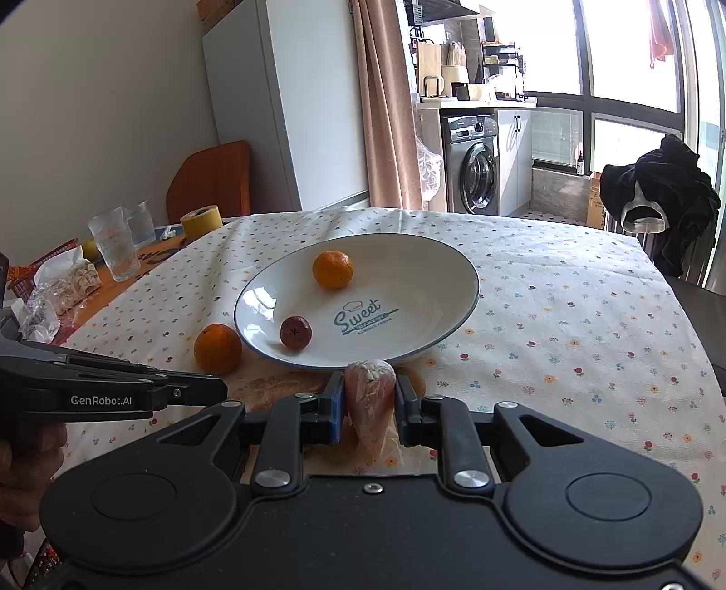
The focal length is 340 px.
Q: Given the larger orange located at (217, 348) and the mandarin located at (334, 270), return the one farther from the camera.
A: the mandarin
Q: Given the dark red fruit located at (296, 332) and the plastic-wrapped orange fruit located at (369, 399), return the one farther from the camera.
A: the dark red fruit
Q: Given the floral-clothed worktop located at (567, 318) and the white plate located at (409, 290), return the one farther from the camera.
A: the white plate
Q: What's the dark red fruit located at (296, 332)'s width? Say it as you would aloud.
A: twenty-seven millimetres
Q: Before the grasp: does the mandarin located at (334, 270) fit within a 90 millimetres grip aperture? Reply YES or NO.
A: YES
